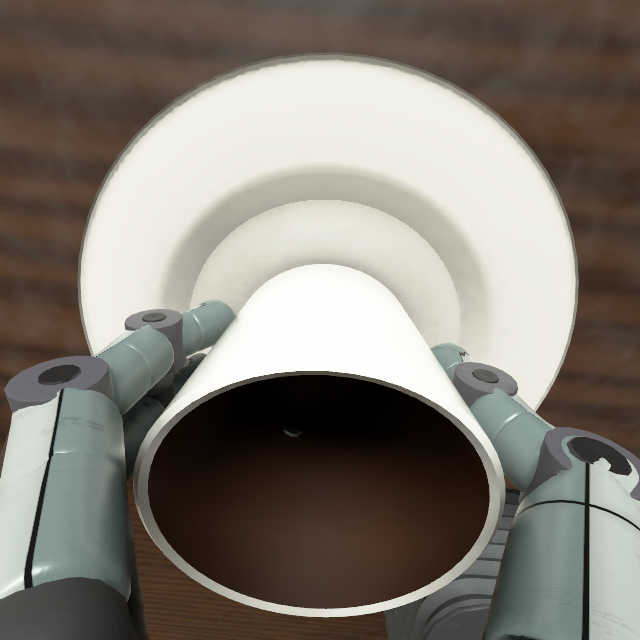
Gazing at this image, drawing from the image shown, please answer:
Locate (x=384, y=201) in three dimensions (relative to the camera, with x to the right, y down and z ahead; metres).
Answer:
(0.027, -0.049, 0.136)

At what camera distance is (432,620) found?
55.0 centimetres

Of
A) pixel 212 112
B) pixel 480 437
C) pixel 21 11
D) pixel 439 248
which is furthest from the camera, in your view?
pixel 21 11

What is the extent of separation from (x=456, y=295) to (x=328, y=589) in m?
0.125

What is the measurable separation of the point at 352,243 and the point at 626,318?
382 millimetres

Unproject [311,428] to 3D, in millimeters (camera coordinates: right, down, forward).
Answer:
(-4, 54, 164)

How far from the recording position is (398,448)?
5.25 inches

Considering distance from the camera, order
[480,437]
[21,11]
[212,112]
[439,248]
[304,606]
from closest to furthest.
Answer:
[480,437] → [304,606] → [212,112] → [439,248] → [21,11]

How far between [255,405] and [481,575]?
0.663 metres

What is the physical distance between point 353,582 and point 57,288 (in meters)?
0.405

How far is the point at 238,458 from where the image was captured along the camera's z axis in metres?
0.128

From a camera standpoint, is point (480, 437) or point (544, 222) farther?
point (544, 222)

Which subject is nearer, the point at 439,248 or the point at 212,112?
the point at 212,112

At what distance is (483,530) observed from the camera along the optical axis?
82mm

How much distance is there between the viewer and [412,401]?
13.8 cm

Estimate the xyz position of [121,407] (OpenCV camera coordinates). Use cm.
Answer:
(-4.7, 2.1, 7.8)

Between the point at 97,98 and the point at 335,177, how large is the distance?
0.288 metres

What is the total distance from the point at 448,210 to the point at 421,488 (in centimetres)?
10.5

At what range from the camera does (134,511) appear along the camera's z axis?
1.569 meters

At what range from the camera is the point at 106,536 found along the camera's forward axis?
0.139 feet

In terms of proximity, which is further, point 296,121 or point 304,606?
point 296,121

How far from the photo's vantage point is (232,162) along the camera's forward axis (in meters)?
0.127

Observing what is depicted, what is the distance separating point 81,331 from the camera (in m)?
0.375
